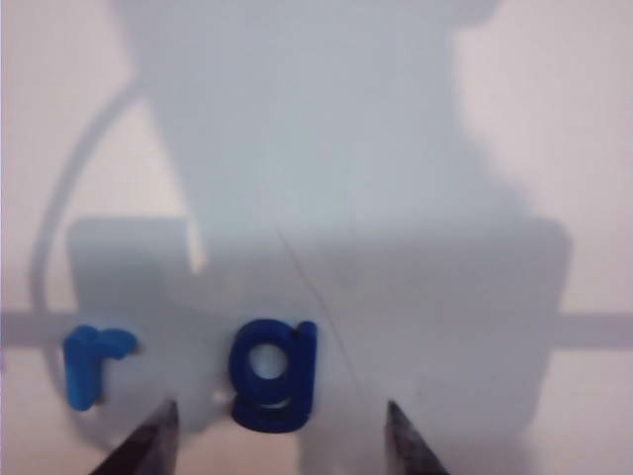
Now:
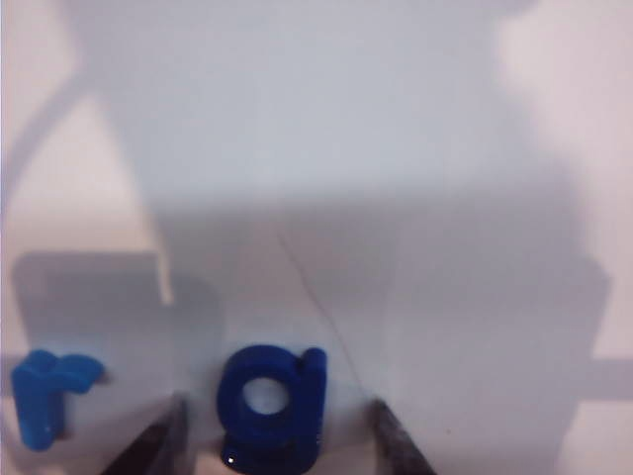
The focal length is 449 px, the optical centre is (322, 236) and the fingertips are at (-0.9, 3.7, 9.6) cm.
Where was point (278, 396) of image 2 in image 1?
[278, 363]
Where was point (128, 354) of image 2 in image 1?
[156, 328]
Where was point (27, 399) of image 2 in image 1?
[75, 362]
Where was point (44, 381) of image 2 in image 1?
[89, 348]
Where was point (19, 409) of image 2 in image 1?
[67, 372]
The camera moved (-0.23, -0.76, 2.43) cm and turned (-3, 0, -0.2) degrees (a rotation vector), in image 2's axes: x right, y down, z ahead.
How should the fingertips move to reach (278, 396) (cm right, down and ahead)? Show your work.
Same point in image 1: (278, 363)
Lens distortion: small
Corrected for the turn = (278, 363) rotated by (3, 0, 0.2) degrees = (278, 338)
Shift in y = 338 - 396 = -58 px
Pixels from centre = 338 - 236 = 102 px
Depth = (focal length * move down - pixels from centre * move ahead) / shift = (449 * (-0.76) - 102 * 2.43) / (-58) = (-341.24 - 247.86) / (-58) = -589.1 / (-58) = 10.2 cm
Right of the camera = (x - centre x) * depth / focal length = (278 - 322) * 10.2 / 449 = -1.0 cm
Down from the camera = (y - centre y) * depth / focal length = (396 - 236) * 10.2 / 449 = 3.6 cm
Offset = (right, down, depth) - fingertips = (-1.0, 3.6, 10.2) - (-0.9, 3.7, 9.6) = (-0.1, -0.1, 0.6) cm
Between the fingers? maybe
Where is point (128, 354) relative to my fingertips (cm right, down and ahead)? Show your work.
Same point in image 1: (156, 328)
Lens distortion: small
Corrected for the turn = (156, 328) rotated by (3, 0, 0.2) degrees = (157, 303)
Shift in y = 303 - 354 = -51 px
Pixels from centre = 303 - 236 = 67 px
Depth = (focal length * move down - pixels from centre * move ahead) / shift = (449 * (-0.76) - 67 * 2.43) / (-51) = (-341.24 - 162.81) / (-51) = -504.05 / (-51) = 9.9 cm
Right of the camera = (x - centre x) * depth / focal length = (128 - 322) * 9.9 / 449 = -4.3 cm
Down from the camera = (y - centre y) * depth / focal length = (354 - 236) * 9.9 / 449 = 2.6 cm
Offset = (right, down, depth) - fingertips = (-4.3, 2.6, 9.9) - (-0.9, 3.7, 9.6) = (-3.4, -1.1, 0.3) cm
Between the fingers? maybe
